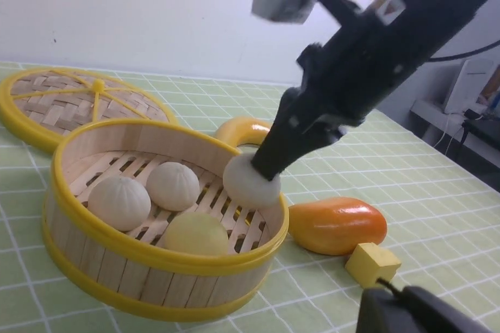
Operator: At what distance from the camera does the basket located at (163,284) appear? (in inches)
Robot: 14.7
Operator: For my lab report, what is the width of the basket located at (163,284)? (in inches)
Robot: 7.8
